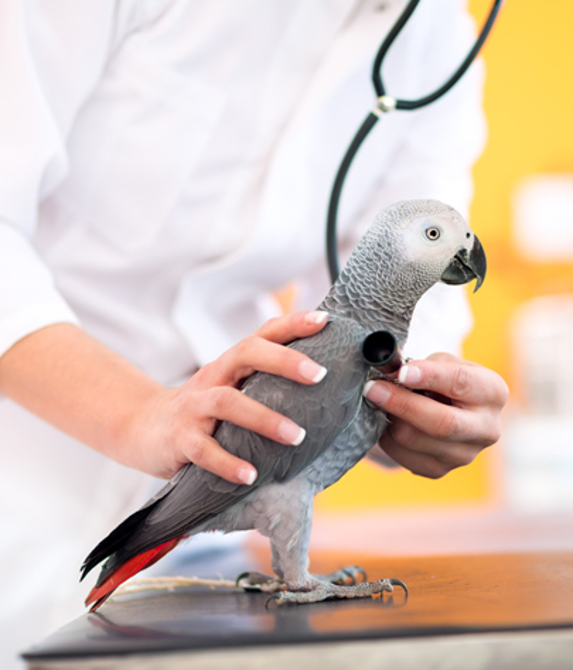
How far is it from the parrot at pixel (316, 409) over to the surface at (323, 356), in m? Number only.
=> 0.029
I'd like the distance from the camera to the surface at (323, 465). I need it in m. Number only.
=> 0.535
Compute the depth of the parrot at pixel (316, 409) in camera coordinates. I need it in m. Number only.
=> 0.514
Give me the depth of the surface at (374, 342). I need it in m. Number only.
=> 0.506
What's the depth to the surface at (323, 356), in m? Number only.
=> 0.519
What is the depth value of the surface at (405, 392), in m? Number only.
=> 0.536
